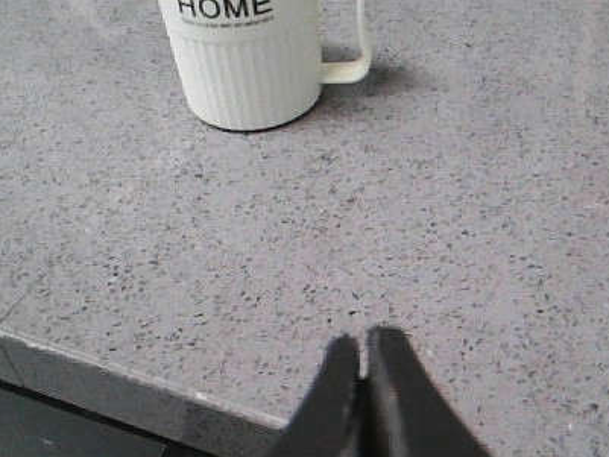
Prompt: Estimate the camera's range to point (135, 34).
Response: 19.0 inches.

Prompt: which one closer to camera, point (574, 275) or point (32, 400)?
Response: Point (574, 275).

Prompt: what depth is point (25, 116) at
Response: 16.7 inches.

Prompt: What's the distance from my viewpoint to point (186, 146)?
Response: 15.4 inches.

Prompt: What distance is there between point (32, 400) and point (15, 240)?
Response: 2.9 inches.

Prompt: Say the depth of point (152, 157).
Response: 15.2 inches.

Prompt: How far off is point (15, 240) from whoever took this picture?
Response: 13.8 inches.

